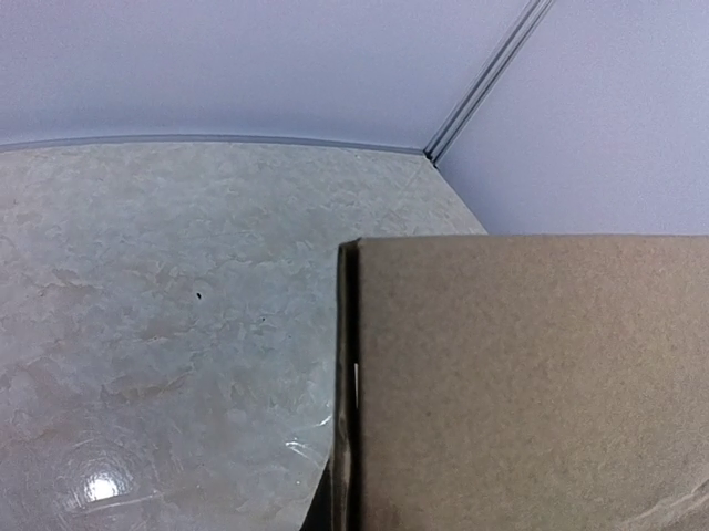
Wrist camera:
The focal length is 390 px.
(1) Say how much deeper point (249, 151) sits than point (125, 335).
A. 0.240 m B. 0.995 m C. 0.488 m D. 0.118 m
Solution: A
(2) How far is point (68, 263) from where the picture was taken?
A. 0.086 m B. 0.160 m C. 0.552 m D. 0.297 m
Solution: D
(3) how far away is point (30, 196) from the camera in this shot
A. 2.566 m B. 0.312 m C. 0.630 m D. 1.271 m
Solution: B
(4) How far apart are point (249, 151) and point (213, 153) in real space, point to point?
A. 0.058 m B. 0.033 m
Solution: A
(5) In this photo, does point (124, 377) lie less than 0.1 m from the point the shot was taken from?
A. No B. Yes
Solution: A
